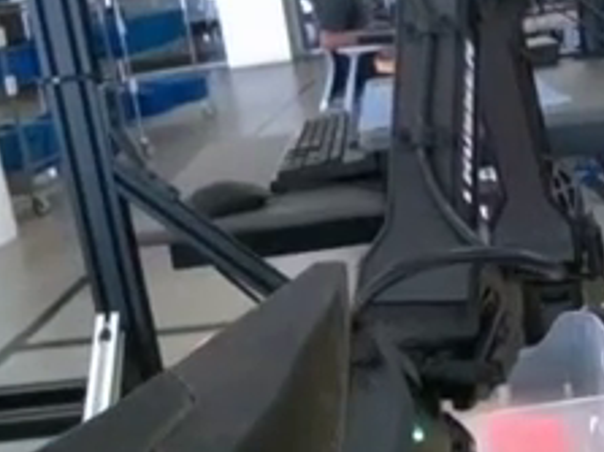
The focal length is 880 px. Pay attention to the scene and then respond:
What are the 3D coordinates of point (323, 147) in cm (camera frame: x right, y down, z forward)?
(3.6, -11.8, 130.8)

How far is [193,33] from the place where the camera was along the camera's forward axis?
16.566 feet

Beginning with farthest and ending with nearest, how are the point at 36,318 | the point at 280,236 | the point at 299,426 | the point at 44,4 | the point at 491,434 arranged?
the point at 36,318, the point at 280,236, the point at 44,4, the point at 491,434, the point at 299,426

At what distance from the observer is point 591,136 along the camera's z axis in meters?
1.092

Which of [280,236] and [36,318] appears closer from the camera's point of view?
[280,236]

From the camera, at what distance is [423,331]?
40.5 centimetres

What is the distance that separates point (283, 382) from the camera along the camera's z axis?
76 millimetres

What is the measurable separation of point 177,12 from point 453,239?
4747 mm

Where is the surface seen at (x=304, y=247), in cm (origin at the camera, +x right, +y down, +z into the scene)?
(0.7, 2.6, 112.3)

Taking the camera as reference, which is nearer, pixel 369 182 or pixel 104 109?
pixel 104 109

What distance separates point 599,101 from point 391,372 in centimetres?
91.4

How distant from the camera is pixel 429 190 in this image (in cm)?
43.4

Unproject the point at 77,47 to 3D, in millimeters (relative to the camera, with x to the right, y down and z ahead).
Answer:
(-172, -140, 700)

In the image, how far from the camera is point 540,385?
2.235 feet

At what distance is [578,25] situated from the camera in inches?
58.32

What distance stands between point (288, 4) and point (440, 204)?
15.681 feet

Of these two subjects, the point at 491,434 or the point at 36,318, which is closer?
the point at 491,434

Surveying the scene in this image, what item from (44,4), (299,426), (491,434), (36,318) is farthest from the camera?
(36,318)

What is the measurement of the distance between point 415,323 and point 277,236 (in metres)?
0.709

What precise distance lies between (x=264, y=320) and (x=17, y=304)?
3.692 m

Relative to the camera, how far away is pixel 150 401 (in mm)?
73

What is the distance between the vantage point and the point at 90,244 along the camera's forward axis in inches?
29.17

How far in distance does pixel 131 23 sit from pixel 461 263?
475.5 cm
